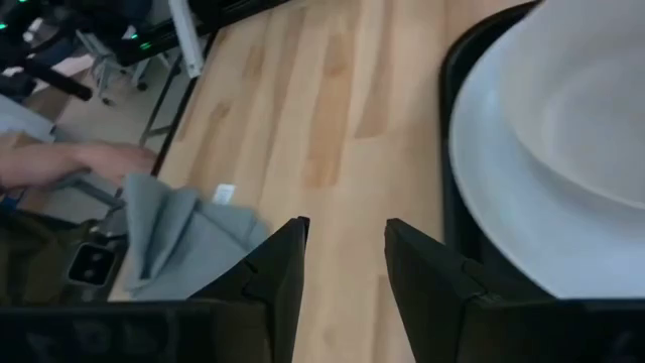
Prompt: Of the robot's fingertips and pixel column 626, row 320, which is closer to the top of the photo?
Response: the robot's fingertips

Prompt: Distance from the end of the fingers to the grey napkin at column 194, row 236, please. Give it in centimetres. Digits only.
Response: 27.3

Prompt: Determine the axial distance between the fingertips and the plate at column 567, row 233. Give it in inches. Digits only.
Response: 3.0

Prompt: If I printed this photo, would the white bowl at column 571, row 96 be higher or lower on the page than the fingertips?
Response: higher

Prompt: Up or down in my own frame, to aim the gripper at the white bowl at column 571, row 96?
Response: up

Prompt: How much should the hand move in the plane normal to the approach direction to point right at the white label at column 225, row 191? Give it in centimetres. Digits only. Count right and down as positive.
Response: (-11.9, 8.4)

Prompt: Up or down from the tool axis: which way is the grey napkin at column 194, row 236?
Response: down

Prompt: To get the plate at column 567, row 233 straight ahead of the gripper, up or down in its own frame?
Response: down

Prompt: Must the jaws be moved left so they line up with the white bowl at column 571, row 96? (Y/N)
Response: N

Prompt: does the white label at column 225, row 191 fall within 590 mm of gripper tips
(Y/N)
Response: Y

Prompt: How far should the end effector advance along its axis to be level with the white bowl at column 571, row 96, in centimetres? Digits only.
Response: 14.0

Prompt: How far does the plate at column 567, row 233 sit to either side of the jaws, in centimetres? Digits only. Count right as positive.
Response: 13.7

